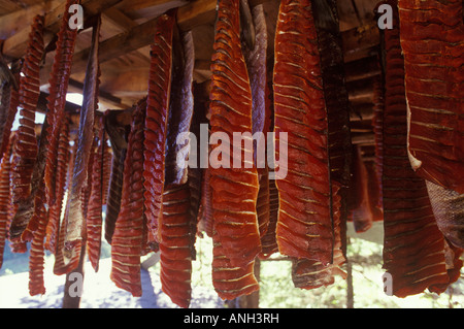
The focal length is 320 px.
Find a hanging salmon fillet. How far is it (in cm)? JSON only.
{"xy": [178, 183], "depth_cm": 57.7}
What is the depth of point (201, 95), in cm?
78.6
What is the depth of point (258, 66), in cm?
60.1
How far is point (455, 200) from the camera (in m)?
0.426
